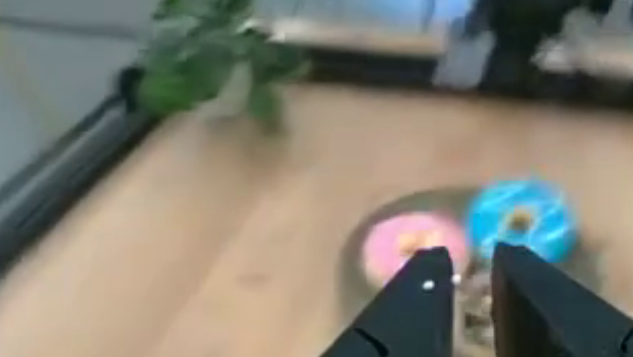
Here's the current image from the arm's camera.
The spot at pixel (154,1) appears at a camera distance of 3.06m.
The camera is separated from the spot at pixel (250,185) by 0.63m.
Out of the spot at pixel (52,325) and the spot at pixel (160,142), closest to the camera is the spot at pixel (52,325).
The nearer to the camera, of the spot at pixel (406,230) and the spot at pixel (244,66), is the spot at pixel (406,230).
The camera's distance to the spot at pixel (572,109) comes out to 0.69m.
